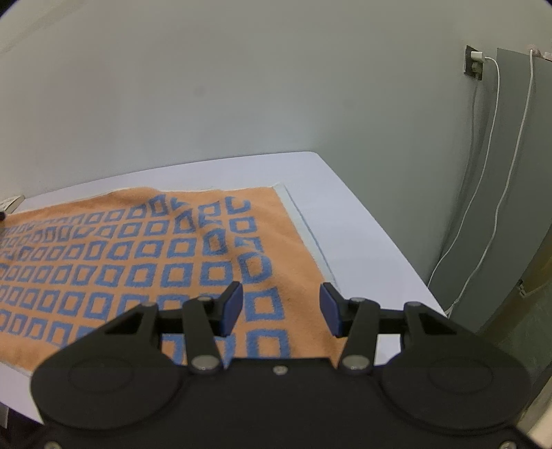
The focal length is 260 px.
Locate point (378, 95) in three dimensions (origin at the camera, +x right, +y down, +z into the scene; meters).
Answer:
(0.230, -0.348, 0.521)

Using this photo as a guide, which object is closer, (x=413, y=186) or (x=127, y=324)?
(x=127, y=324)

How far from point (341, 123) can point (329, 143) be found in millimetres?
56

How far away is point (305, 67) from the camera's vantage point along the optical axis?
1.535 feet

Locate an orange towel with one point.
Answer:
(138, 262)

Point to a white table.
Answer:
[345, 221]

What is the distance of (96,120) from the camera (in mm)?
431

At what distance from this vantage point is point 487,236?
594mm

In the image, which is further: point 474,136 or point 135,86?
point 474,136

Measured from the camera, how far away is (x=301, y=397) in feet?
0.15

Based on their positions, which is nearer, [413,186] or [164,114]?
[164,114]

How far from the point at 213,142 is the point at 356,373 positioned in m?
0.57

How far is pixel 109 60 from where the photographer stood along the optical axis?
0.36 meters

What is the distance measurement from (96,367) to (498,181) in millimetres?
811

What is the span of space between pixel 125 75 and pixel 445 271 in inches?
44.83

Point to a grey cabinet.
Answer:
[518, 172]

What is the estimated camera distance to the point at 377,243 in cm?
33.7

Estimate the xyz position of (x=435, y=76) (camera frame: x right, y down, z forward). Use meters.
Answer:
(0.407, -0.434, 0.494)

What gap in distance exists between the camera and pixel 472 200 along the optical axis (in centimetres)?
63.4

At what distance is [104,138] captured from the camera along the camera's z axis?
1.510 feet

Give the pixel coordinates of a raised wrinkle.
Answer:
(214, 224)
